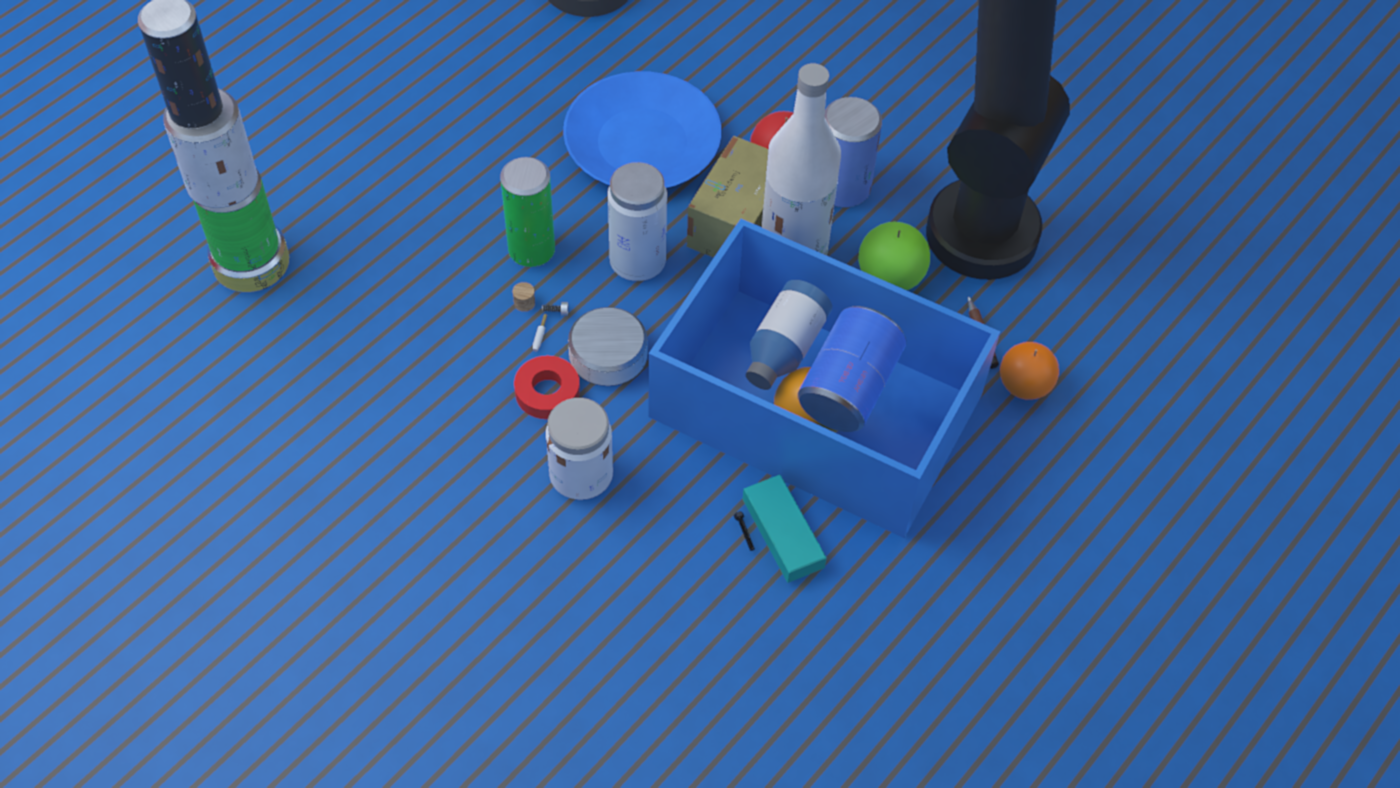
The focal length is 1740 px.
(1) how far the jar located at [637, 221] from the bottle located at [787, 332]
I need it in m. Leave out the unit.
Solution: 0.21
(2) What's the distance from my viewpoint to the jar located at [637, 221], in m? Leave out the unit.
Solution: 1.85
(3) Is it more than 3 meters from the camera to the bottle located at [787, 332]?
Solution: nope
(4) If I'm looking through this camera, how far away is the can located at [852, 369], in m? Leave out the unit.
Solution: 1.71
